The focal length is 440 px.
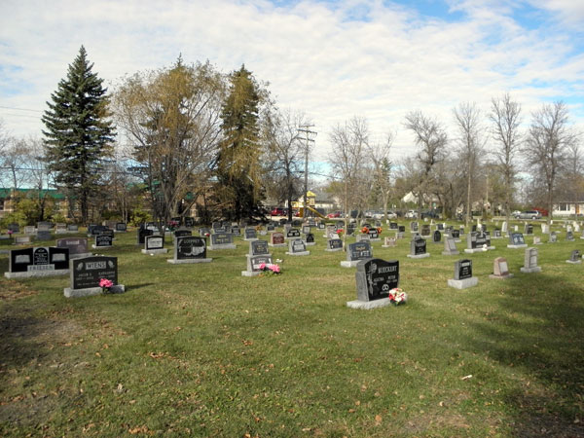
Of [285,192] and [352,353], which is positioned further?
[285,192]

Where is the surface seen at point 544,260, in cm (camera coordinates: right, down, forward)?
(1055, 173, 1831)

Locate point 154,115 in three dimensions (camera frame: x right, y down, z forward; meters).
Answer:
(-10.12, -7.62, 32.22)

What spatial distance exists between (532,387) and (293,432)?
3.31m

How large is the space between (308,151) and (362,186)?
10.4m

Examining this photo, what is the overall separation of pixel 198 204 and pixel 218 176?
16.8ft

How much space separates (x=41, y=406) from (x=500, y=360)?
6.25 meters

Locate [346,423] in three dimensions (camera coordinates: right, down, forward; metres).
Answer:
(0.59, 2.23, 4.76)

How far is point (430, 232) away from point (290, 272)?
776 inches

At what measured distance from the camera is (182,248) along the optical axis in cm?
1709

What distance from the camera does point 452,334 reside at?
7891 millimetres

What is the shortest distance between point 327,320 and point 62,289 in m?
7.15

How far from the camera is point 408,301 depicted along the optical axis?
10414 millimetres

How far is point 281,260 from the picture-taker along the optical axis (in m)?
17.9

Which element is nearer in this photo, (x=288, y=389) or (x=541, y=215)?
(x=288, y=389)

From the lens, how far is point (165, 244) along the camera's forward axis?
24.4m

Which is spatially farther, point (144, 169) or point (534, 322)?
point (144, 169)

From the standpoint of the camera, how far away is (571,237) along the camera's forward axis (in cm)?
2838

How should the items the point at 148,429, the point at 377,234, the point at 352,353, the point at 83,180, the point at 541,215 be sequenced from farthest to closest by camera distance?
the point at 541,215, the point at 83,180, the point at 377,234, the point at 352,353, the point at 148,429

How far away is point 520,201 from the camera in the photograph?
262 feet

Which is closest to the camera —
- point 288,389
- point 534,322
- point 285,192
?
point 288,389

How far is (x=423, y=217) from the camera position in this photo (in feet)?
232

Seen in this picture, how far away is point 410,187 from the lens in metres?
61.5
